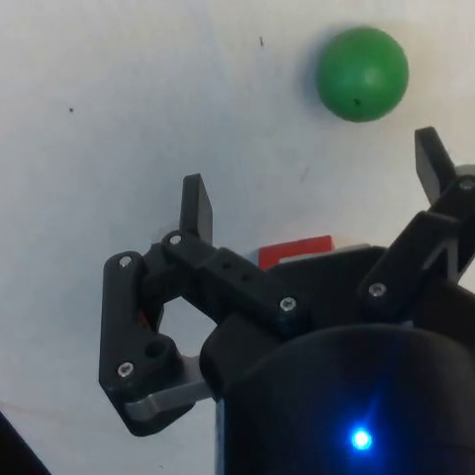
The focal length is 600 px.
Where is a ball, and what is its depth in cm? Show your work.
Position in the image: (362, 73)
Edge pixels: (362, 27), (362, 122)
Span in the image = 122 − 27 = 95 px
Real span ≈ 4.3 cm
Depth = focal length × real span ÷ span in the image = 600 × 4.3 ÷ 95 = 27.2 cm
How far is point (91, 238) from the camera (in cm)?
40.5
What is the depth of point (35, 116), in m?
0.343
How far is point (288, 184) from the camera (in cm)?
36.5
